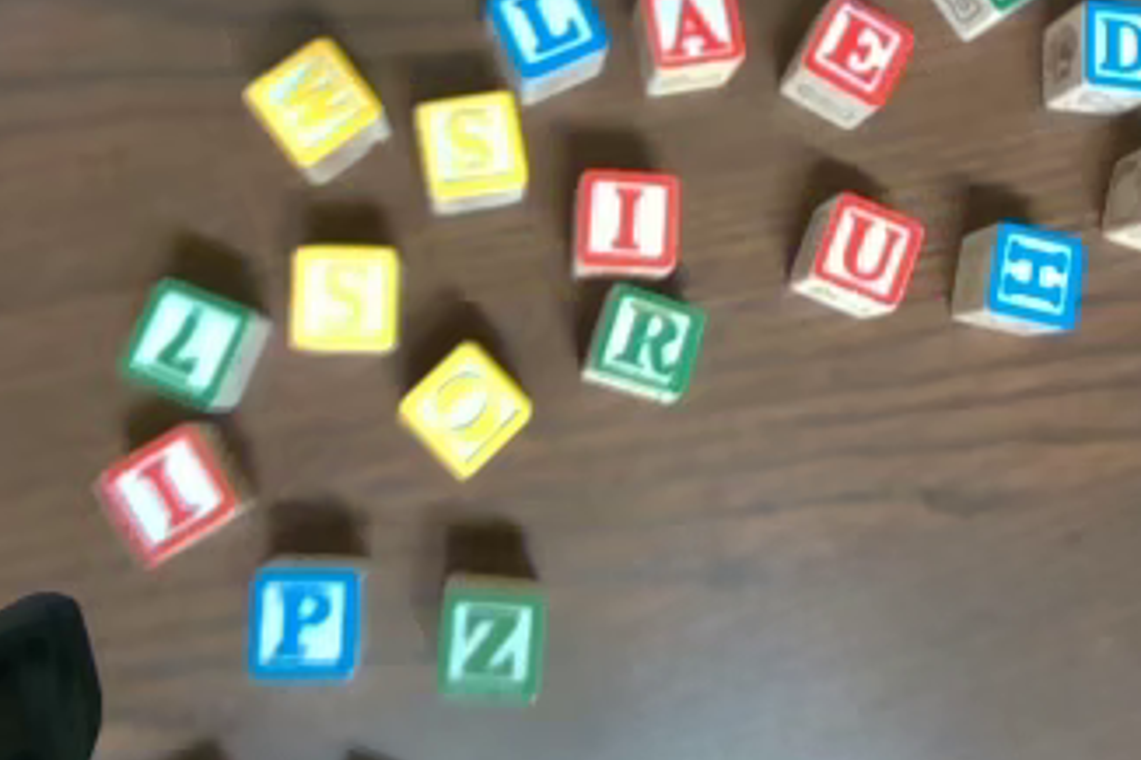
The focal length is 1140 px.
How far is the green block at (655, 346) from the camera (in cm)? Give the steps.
Real span ≈ 3.2 cm
Edges: (595, 329), (696, 359)
Span in pixels = √((696 − 595)² + (359 − 329)²) = 105 px
Depth = focal length × real span / span in pixels = 1140 × 3.2 / 105 = 34.7 cm
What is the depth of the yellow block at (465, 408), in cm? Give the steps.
Real span ≈ 3.1 cm
Edges: (428, 446), (502, 372)
Span in pixels = √((502 − 428)² + (446 − 372)²) = 105 px
Depth = focal length × real span / span in pixels = 1140 × 3.1 / 105 = 33.7 cm
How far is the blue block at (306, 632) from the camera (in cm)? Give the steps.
Real span ≈ 3.2 cm
Edges: (306, 565), (306, 681)
Span in pixels = 681 − 565 = 116 px
Depth = focal length × real span / span in pixels = 1140 × 3.2 / 116 = 31.4 cm
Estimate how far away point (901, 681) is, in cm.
37.6
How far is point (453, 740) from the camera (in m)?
0.355
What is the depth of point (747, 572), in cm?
37.4
